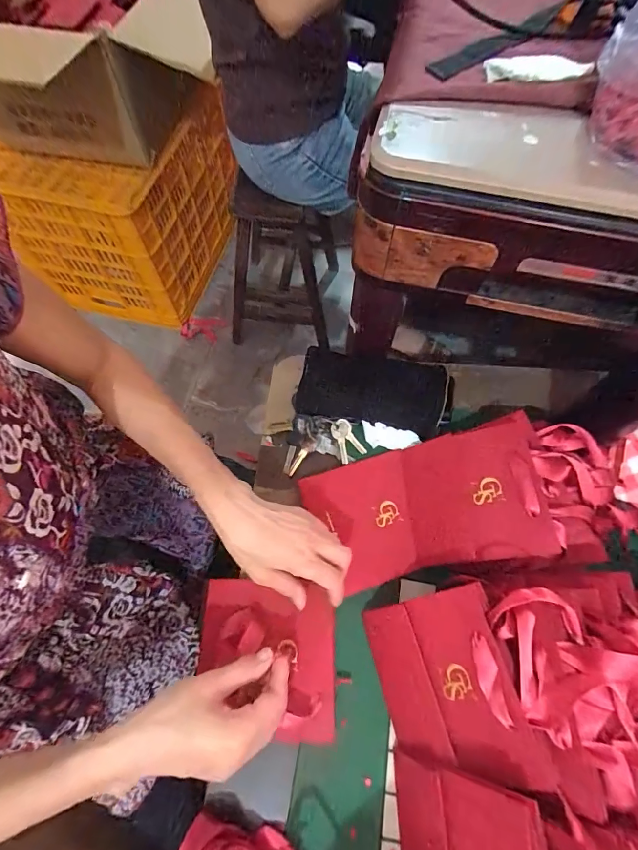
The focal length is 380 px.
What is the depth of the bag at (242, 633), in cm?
37.9
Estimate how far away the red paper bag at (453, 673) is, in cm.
33.6
